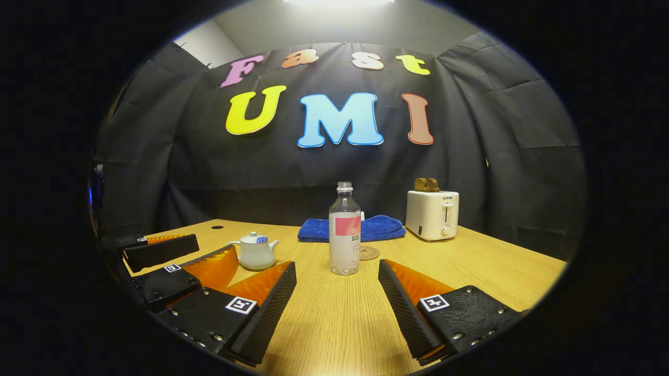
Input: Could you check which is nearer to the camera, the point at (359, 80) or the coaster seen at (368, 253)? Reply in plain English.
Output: The coaster seen at (368, 253) is closest.
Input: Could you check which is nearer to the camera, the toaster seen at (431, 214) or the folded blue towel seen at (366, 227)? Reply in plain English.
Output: The toaster is closest.
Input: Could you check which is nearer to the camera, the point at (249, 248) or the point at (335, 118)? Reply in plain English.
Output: The point at (249, 248) is closest.
